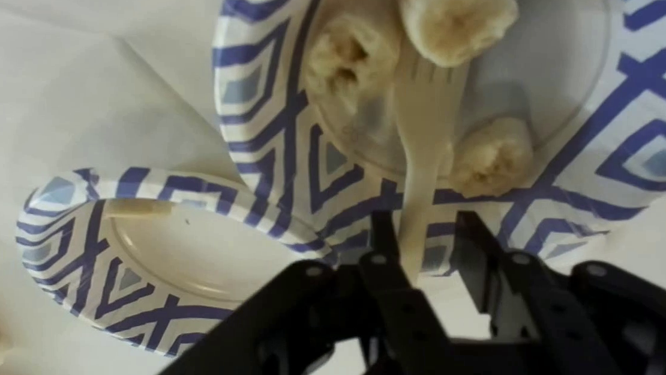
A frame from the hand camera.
Q: Is the point at (540, 39) nearer the camera than the point at (285, 367), or is it the reverse?
A: the point at (285, 367)
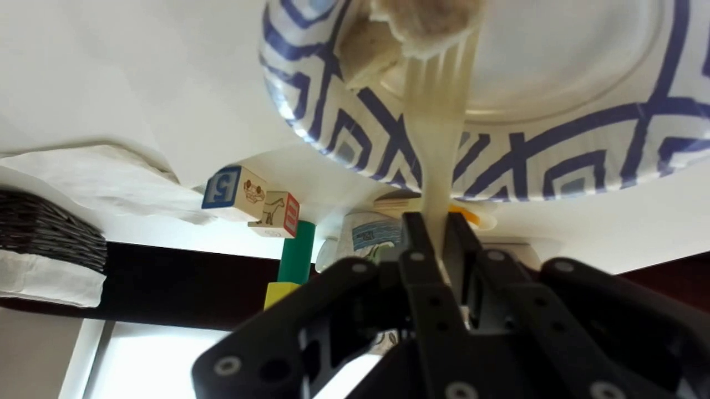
Q: Is the point at (242, 310) nearer the camera than the point at (439, 194), or is it the reverse?
A: the point at (439, 194)
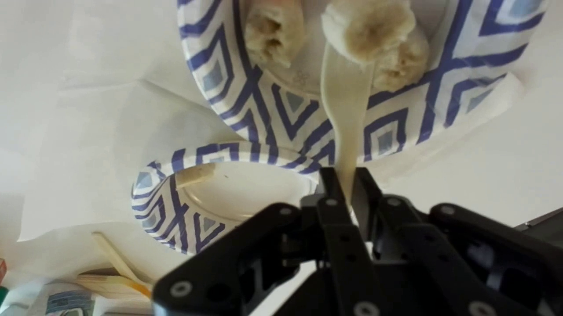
Q: Is the fuller plate at (282, 118) nearer the camera than the point at (322, 229), or is it the reverse?
A: the point at (322, 229)
